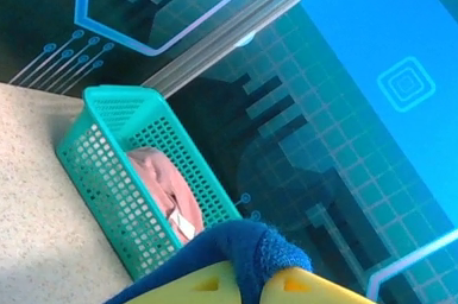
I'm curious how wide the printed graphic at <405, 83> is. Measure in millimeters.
75 mm

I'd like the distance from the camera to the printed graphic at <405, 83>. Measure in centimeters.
77.5 cm

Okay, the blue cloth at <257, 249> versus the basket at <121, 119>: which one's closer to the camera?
the blue cloth

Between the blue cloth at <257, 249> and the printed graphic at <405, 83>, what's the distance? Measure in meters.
0.744 m

